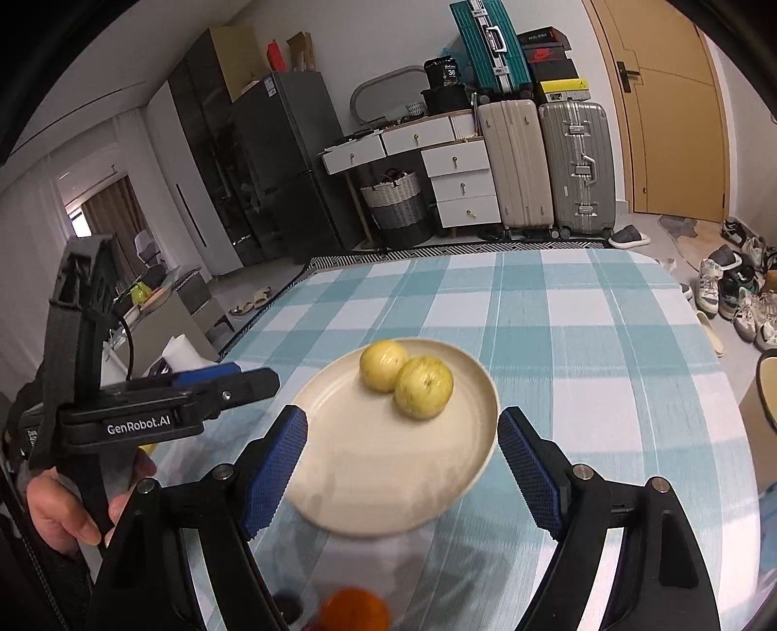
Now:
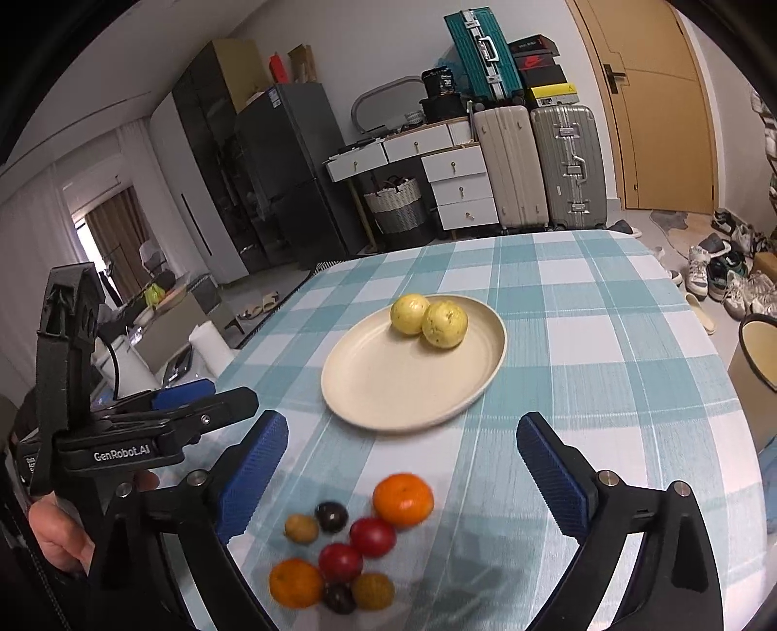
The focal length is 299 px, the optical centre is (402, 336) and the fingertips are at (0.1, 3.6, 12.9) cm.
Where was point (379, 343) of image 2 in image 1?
[347, 396]
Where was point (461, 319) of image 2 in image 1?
[443, 386]
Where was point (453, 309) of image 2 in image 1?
[434, 373]
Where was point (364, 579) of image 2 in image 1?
out of view
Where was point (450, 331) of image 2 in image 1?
[429, 403]
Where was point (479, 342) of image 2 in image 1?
[465, 410]
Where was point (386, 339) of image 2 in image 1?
[356, 390]
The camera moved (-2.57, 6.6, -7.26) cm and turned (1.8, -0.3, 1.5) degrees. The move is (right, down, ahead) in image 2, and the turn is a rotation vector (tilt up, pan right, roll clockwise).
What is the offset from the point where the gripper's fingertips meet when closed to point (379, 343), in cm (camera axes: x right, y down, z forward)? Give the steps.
In image 1: (347, 396)
Lens distortion: small
Corrected for the turn = (347, 396) rotated by (-1.8, 0.3, -1.5) degrees = (350, 407)
Parallax in y = 407 - 343 = 64 px
Pixels from centre = 407 - 336 = 71 px
Depth = (focal length * move down - pixels from centre * move ahead) / parallax = (299 * 6.6 - 71 * (-7.26)) / 64 = (1973.4 - (-515.46)) / 64 = 2488.86 / 64 = 38.9 cm
Right of the camera = (x - centre x) * depth / focal length = (379 - 402) * 38.9 / 299 = -3.0 cm
Down from the camera = (y - centre y) * depth / focal length = (343 - 336) * 38.9 / 299 = 0.9 cm
Offset = (right, down, depth) - fingertips = (-3.0, 0.9, 38.9) - (0.1, 3.6, 12.9) = (-3.1, -2.7, 26.0) cm
Between the fingers? no
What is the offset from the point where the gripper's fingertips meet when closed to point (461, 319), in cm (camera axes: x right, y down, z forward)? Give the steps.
In image 1: (443, 386)
Lens distortion: small
Corrected for the turn = (443, 386) rotated by (-1.8, 0.3, -1.5) degrees = (446, 395)
Parallax in y = 395 - 319 = 76 px
Pixels from centre = 395 - 336 = 59 px
Depth = (focal length * move down - pixels from centre * move ahead) / parallax = (299 * 6.6 - 59 * (-7.26)) / 76 = (1973.4 - (-428.34)) / 76 = 2401.74 / 76 = 31.6 cm
Right of the camera = (x - centre x) * depth / focal length = (461 - 402) * 31.6 / 299 = 6.2 cm
Down from the camera = (y - centre y) * depth / focal length = (319 - 336) * 31.6 / 299 = -1.8 cm
Offset = (right, down, depth) - fingertips = (6.2, -1.8, 31.6) - (0.1, 3.6, 12.9) = (6.1, -5.4, 18.7) cm
Between the fingers? no
